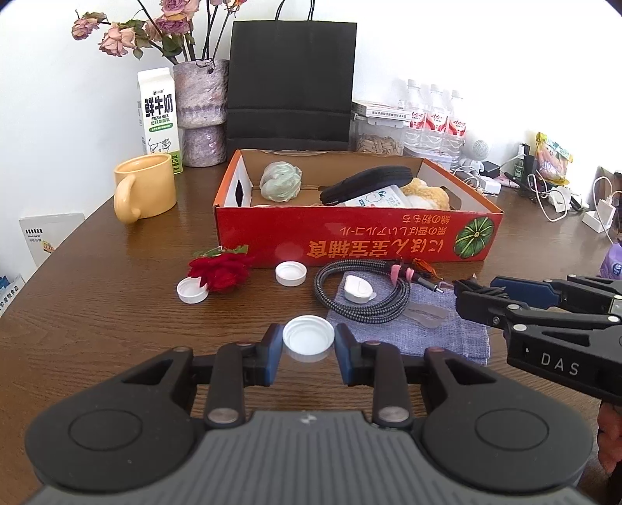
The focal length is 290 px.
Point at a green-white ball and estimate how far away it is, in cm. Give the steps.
Location: (281, 180)
Endpoints: (261, 177), (301, 187)
Span in the image = √((301 - 261)² + (187 - 177)²) = 41 px
Actual span ≈ 6.2 cm
Depth = focal length · actual span / span in the image = 290 · 6.2 / 41 = 43.9 cm
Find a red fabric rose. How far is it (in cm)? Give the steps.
Location: (221, 272)
Endpoints: (187, 275), (251, 266)
Span in the image = √((251 - 187)² + (275 - 266)²) = 65 px
Actual span ≈ 5.8 cm
Depth = focal length · actual span / span in the image = 290 · 5.8 / 65 = 25.9 cm
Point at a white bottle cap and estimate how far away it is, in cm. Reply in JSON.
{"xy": [308, 337], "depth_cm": 14.0}
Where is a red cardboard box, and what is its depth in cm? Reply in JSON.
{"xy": [350, 237], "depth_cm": 28.3}
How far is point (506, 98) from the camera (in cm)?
58.6
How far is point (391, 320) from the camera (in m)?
0.240
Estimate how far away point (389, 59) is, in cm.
55.6
